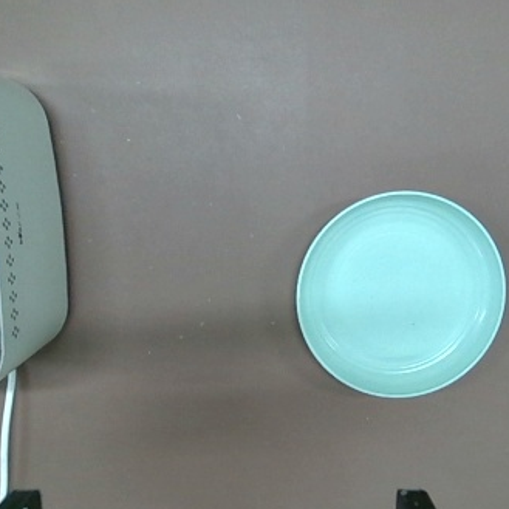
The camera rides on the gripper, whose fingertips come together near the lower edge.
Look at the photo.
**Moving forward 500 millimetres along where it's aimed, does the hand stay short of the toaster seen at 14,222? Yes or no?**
no

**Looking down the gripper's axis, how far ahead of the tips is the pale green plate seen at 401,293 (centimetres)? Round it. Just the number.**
42

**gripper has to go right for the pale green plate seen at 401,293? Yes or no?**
yes

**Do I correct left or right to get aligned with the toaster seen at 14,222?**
left

